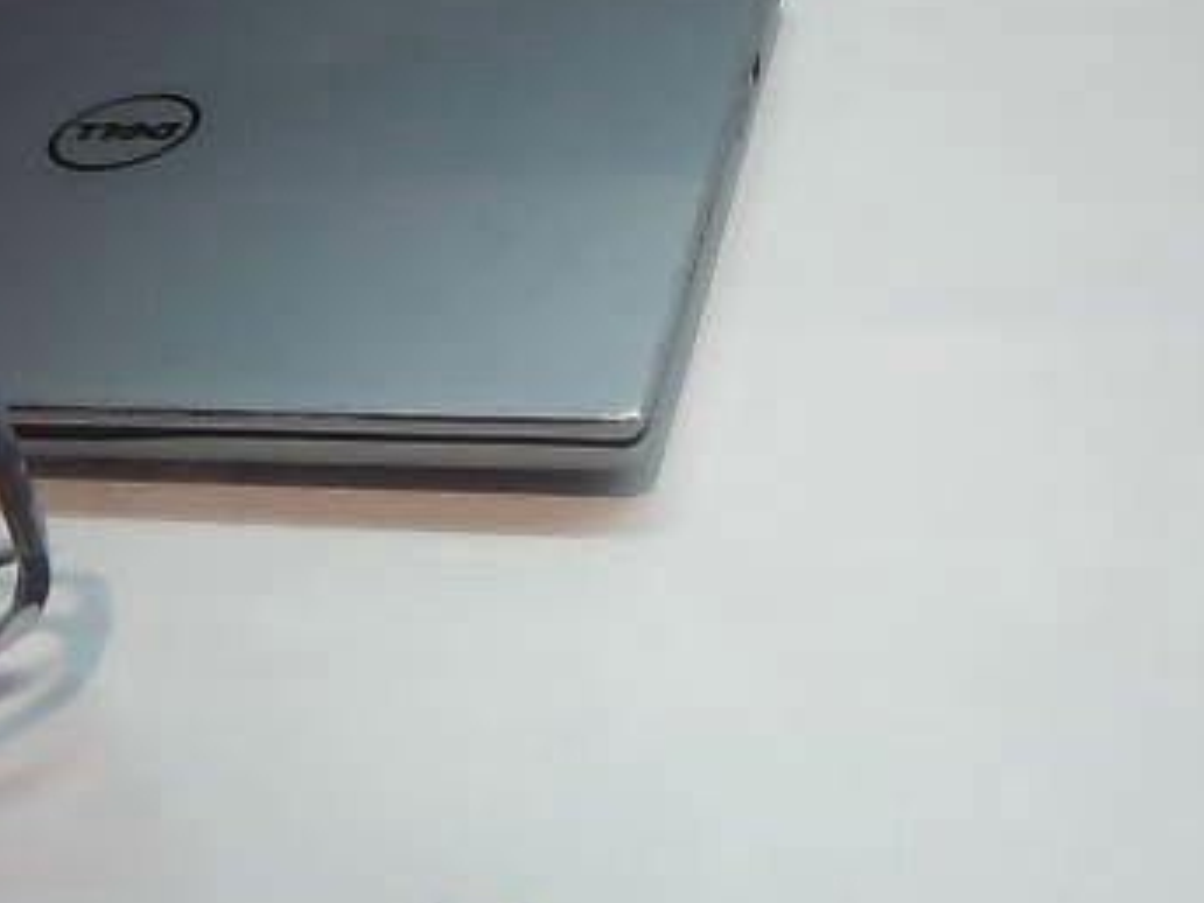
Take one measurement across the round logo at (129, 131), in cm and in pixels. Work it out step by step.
Actual span ≈ 3.9 cm
Edge pixels: (49, 148), (196, 118)
Span in the image = sqrt((196 - 49)^2 + (148 - 118)^2) = 150 px
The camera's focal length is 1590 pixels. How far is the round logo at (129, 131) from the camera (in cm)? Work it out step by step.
Depth = focal length * actual span / span in the image = 1590 * 3.9 / 150 = 41.3 cm
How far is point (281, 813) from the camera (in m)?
0.261
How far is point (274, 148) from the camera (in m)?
0.405
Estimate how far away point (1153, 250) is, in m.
0.356
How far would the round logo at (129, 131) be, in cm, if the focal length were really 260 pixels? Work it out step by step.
Depth = focal length * actual span / span in the image = 260 * 3.9 / 150 = 6.8 cm
